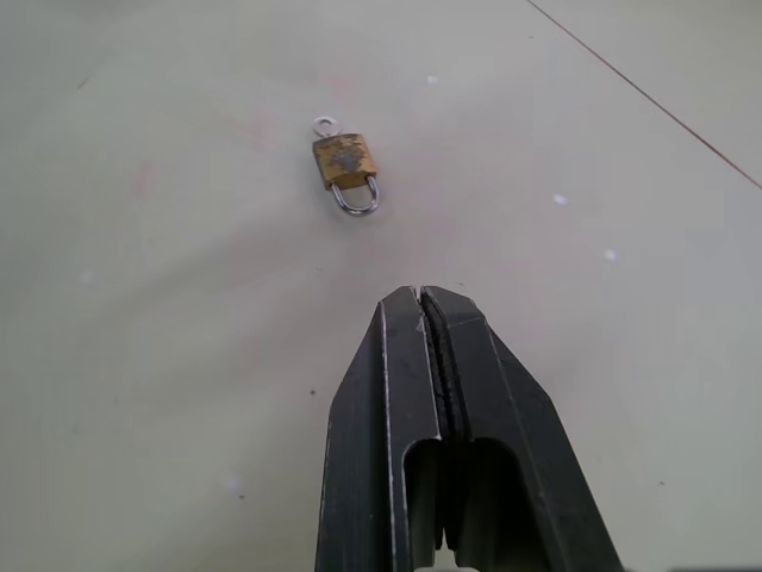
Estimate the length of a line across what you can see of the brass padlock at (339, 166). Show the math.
True size ≈ 2.3 cm
Endpoints: (320, 173), (370, 156)
Size in pixels = √((370 - 320)² + (173 - 156)²) = 53 px
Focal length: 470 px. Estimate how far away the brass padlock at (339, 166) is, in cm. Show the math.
Depth = focal length · true size / size in pixels = 470 · 2.3 / 53 = 20.4 cm
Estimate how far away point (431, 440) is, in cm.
6.0
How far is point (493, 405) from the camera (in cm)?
6.3
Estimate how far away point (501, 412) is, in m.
0.062
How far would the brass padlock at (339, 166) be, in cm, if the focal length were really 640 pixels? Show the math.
Depth = focal length · true size / size in pixels = 640 · 2.3 / 53 = 27.8 cm
